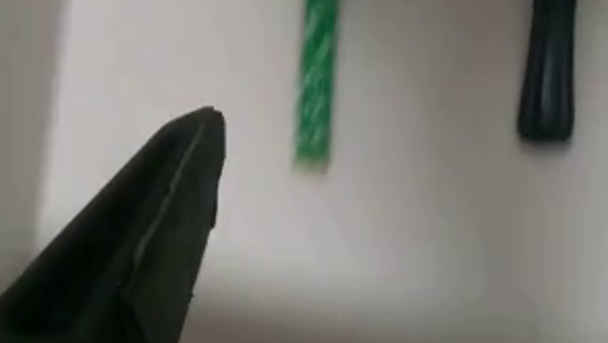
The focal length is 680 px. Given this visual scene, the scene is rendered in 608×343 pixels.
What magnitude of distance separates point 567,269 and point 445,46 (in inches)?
4.14

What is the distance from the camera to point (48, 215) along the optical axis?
0.315 meters

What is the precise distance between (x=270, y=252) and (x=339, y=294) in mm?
34

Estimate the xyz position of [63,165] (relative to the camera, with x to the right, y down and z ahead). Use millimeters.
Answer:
(-99, -3, 311)

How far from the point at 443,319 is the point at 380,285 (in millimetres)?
30

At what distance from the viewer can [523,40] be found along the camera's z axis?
26.3cm

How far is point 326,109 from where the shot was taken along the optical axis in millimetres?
281

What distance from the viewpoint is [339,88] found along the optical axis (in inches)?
11.09

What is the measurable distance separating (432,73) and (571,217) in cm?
8.3

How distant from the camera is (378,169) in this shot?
28.4 cm

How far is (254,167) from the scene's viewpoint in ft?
0.973

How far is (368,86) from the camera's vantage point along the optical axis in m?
0.280

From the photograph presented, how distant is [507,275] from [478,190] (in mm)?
38

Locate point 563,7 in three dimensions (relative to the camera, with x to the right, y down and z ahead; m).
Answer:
(0.098, -0.062, 0.242)

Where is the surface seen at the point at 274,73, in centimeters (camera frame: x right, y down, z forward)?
(-1.1, -4.1, 28.9)

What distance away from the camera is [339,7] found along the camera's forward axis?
0.913 ft

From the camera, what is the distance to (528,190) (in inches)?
10.56

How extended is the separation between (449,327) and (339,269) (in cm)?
5.3
